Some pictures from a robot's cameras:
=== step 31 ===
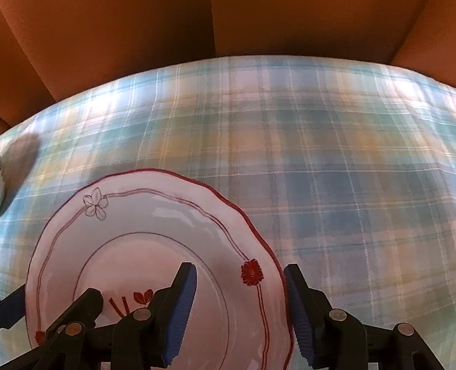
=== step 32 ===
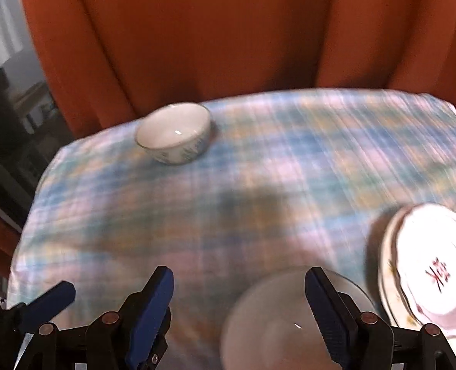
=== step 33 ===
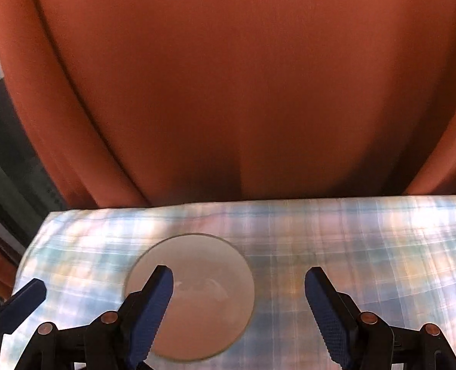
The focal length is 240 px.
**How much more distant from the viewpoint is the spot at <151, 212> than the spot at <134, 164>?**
Around 4.6cm, I think.

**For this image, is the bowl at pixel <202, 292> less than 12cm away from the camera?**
no

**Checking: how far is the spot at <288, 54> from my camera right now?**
It's 18.1cm away.

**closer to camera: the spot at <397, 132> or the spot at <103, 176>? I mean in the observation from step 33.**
The spot at <397, 132> is the nearer one.

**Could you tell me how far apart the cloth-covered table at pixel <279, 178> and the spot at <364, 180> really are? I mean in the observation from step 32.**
My estimate is 13.6cm.

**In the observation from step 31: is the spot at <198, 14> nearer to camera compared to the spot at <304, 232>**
no

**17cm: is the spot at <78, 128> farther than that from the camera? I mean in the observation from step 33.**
yes

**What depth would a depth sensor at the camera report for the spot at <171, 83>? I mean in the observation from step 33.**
That's 20.7cm.

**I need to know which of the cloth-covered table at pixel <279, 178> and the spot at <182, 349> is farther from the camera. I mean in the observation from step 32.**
Looks like the cloth-covered table at pixel <279, 178>.

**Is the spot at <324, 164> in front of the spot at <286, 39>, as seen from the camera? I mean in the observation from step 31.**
yes

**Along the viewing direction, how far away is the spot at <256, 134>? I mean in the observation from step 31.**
Approximately 19.9cm.

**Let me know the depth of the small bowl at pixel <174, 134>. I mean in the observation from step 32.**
It's about 40.4cm away.

